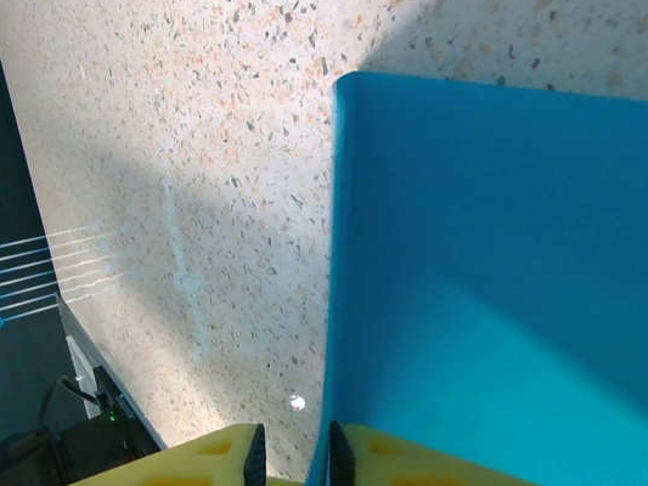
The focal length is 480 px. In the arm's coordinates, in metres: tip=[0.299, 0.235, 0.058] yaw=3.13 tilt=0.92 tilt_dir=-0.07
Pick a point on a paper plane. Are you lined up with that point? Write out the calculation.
Paper plane: at (484, 278)
Spot straight below the gripper: (448, 359)
Gap right in the image ≈ 0.006 m
Gap up in the image ≈ 0.025 m
Image right, in the arm's axes = (cos(yaw), sin(yaw)) = (cos(3.13), sin(3.13)) = (-1.000, 0.012)
Image up, in the arm's axes = (-sin(yaw), cos(yaw)) = (-0.012, -1.000)
Move = gap right * image right + gap up * image up = 0.006 * (-1.000, 0.012) + 0.025 * (-0.012, -1.000) = (-0.006, -0.025) m
Target = tip + move = (0.299, 0.235) + (-0.006, -0.025) = (0.293, 0.210) m
Distance to move = sqrt((-0.006)^2 + (-0.025)^2) = 0.026 m
Lined up (within 0.02 m)? 0.026 >= 0.02, so no
